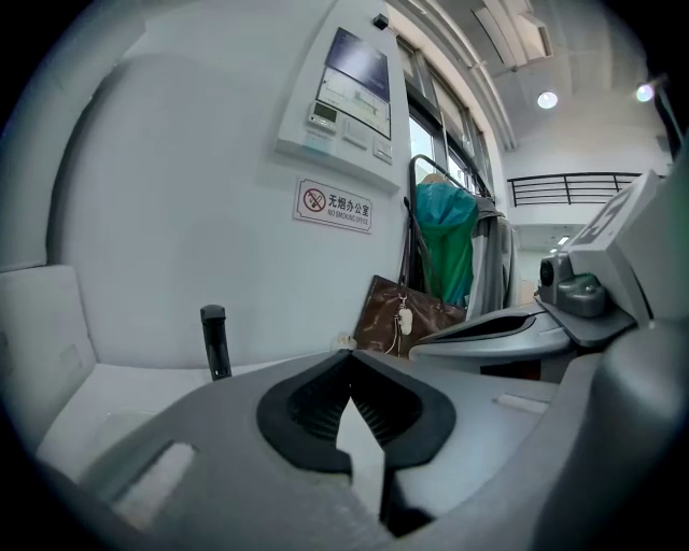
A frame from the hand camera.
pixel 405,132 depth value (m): 0.517
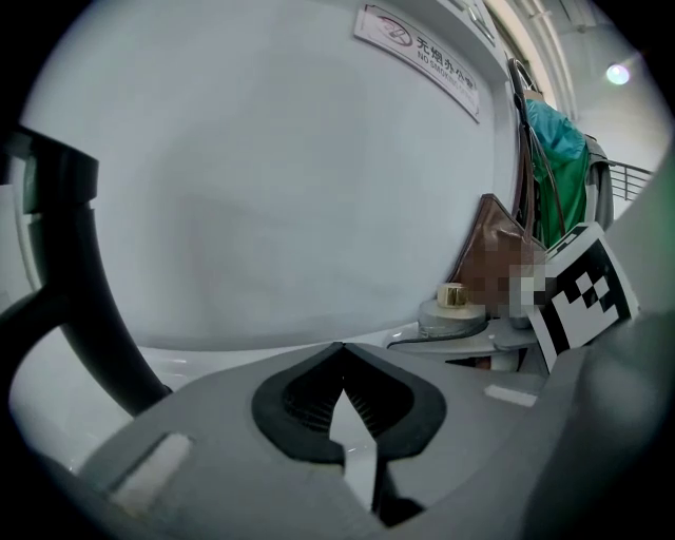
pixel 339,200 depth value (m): 0.140
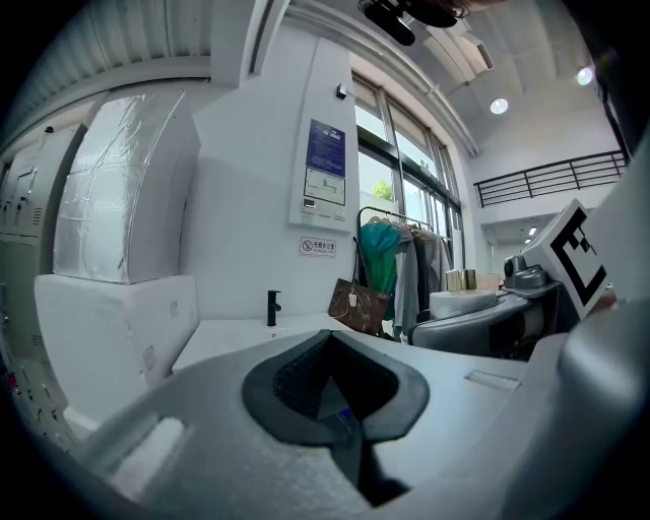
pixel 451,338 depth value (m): 0.082
